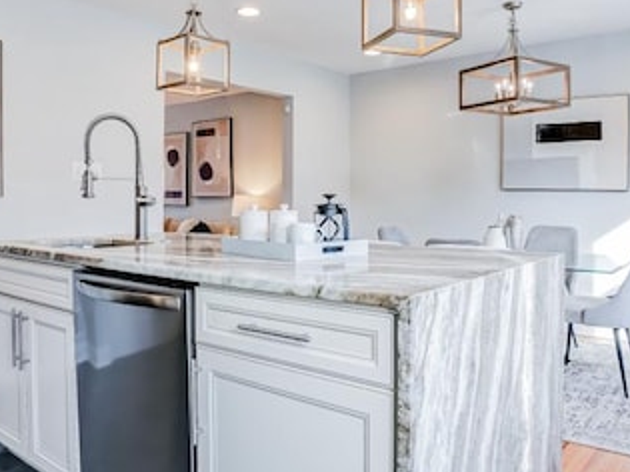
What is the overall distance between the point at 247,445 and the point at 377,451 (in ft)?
1.33

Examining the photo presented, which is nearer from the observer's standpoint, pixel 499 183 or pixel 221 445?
pixel 221 445

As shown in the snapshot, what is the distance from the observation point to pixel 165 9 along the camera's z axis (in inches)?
161

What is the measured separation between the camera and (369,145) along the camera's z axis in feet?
20.8

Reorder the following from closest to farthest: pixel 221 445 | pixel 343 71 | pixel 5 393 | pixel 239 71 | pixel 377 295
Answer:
pixel 377 295
pixel 221 445
pixel 5 393
pixel 239 71
pixel 343 71

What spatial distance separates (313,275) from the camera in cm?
157

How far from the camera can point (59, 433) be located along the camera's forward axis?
2188 mm

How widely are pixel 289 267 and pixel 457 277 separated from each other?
492 mm

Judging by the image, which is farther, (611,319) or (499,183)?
(499,183)

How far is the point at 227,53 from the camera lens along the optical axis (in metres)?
2.96

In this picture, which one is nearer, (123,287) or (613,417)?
(123,287)

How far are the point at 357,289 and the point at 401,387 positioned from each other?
0.22 meters

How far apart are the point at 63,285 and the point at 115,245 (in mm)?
705

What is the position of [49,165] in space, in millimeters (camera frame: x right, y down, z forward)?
(-1696, -457, 3810)

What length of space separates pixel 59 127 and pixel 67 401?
2.27m

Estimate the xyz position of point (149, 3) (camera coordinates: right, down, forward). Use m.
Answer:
(-1.11, -1.57, 3.95)

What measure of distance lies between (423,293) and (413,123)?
4929 mm

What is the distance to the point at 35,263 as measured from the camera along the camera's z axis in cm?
226

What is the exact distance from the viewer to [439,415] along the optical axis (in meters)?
1.33

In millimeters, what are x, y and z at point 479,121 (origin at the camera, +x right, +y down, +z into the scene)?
(1499, -1063, 5536)

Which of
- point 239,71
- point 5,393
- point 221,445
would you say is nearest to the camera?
point 221,445

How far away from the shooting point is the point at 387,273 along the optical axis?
162 centimetres

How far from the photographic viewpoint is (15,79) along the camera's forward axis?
361 cm
